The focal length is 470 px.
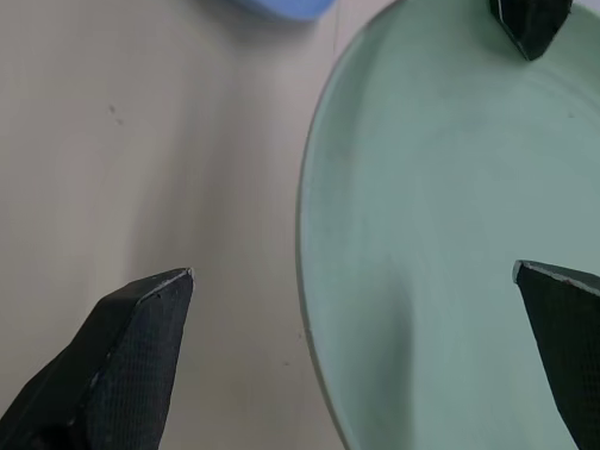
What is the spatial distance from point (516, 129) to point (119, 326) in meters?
0.156

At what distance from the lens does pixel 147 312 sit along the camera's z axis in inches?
3.02

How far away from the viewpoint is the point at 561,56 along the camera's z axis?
181 mm

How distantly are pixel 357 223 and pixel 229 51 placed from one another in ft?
0.668

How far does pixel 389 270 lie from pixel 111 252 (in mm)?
139

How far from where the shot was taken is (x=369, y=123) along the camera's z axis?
5.44 inches

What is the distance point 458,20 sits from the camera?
15.8 cm

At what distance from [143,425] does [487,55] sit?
158 millimetres

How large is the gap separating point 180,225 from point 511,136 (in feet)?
0.525

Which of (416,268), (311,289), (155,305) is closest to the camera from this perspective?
(155,305)

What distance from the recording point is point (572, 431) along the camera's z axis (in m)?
0.081

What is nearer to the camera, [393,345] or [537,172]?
[393,345]

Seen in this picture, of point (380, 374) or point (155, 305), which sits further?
point (380, 374)

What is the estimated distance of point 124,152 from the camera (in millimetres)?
228

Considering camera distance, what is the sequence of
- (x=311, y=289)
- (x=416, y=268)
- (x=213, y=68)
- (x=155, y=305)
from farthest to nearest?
(x=213, y=68) → (x=416, y=268) → (x=311, y=289) → (x=155, y=305)

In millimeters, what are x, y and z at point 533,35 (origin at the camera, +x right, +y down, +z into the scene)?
(78, -63, 154)

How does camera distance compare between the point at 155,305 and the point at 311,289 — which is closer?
the point at 155,305

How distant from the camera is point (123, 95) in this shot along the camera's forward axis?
0.233 metres

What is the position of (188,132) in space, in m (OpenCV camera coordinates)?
(-0.061, -0.050, 0.258)

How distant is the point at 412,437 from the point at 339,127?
8.2cm

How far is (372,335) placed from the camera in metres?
0.120

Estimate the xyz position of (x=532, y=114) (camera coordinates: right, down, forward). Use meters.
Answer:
(0.088, -0.042, 0.176)

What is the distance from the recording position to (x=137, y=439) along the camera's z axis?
0.236 ft
